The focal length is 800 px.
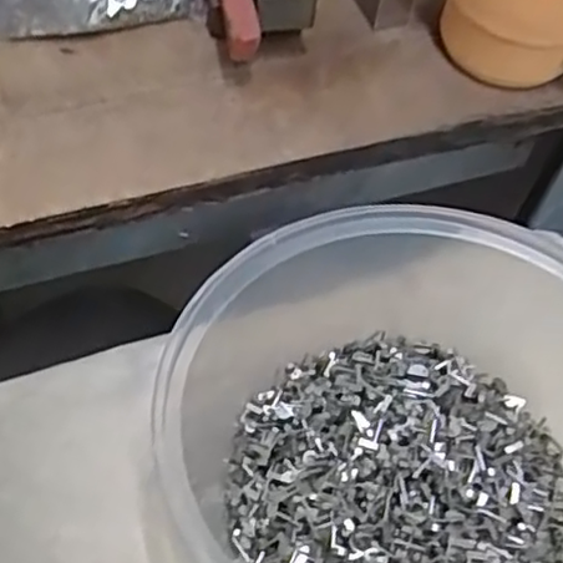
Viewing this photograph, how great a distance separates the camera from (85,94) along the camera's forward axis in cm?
33.2

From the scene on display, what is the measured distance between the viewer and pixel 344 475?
0.785ft

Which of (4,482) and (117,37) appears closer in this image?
(4,482)

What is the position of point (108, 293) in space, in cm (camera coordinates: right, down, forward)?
(-10.1, 0.7, 46.6)

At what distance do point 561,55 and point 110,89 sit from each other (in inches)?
7.01

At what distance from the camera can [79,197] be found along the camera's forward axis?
11.60 inches

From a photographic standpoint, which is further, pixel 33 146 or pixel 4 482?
pixel 33 146

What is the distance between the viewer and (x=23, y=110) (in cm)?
32.2

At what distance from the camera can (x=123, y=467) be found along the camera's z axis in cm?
26.2

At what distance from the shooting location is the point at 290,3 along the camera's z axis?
0.33 metres

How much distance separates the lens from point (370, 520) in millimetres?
232

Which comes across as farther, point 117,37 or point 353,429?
point 117,37

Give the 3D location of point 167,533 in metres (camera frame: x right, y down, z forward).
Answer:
(-0.036, 0.081, 0.248)

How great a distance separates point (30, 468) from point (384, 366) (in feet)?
0.41

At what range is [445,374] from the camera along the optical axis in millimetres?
266

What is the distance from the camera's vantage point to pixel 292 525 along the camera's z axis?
0.24m

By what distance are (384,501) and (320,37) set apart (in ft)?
0.72

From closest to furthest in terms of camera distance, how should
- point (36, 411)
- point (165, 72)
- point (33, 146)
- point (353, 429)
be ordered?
point (353, 429) < point (36, 411) < point (33, 146) < point (165, 72)

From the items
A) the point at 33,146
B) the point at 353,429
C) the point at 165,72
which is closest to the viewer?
the point at 353,429

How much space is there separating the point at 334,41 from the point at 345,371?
16.6cm

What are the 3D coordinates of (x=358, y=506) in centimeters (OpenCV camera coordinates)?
(2.3, 6.7, 23.5)

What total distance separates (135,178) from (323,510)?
0.14 m
